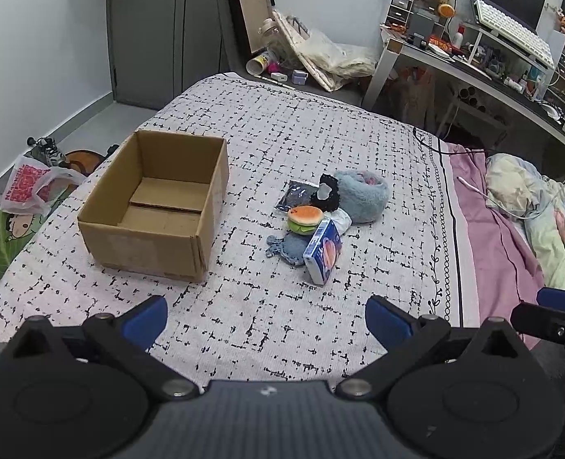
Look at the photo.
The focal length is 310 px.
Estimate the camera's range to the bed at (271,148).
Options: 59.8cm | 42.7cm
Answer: 59.8cm
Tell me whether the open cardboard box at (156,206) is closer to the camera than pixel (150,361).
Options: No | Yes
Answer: No
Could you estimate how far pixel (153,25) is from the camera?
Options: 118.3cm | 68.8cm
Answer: 118.3cm
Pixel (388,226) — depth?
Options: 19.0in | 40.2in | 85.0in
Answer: 19.0in
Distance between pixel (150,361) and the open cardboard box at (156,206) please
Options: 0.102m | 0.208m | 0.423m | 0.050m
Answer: 0.423m
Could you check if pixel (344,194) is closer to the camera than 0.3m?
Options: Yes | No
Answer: No
